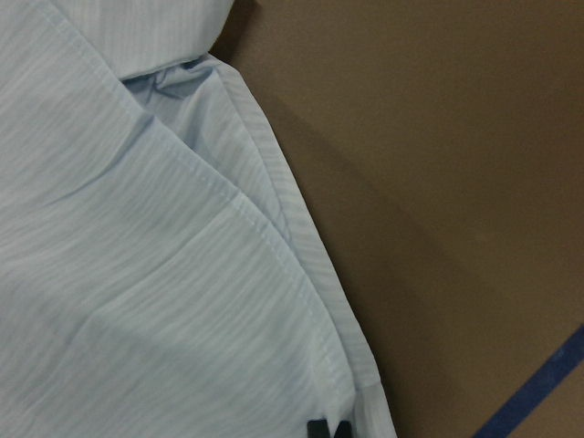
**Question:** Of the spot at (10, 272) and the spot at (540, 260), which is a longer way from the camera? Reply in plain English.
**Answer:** My answer is the spot at (10, 272).

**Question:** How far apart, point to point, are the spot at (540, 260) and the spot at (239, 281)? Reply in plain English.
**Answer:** Somewhere around 130 mm.

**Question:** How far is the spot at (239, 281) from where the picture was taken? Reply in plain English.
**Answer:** Close to 188 mm.

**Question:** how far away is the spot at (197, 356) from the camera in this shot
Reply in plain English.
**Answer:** Close to 185 mm.

